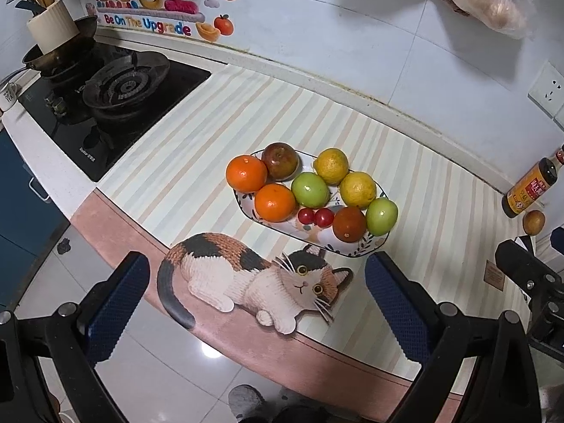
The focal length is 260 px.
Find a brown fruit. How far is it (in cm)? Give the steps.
Pixel: (350, 220)
Opposite edges: (349, 206), (349, 242)
Apparent size = 242 − 206 = 36 px
Physical size ≈ 5.4 cm
Depth = focal length × physical size ÷ apparent size = 260 × 5.4 ÷ 36 = 39.0 cm
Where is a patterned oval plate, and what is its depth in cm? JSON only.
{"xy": [312, 234], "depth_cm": 40.9}
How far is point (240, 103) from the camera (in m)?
0.594
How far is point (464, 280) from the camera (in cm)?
35.4
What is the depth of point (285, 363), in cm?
30.9
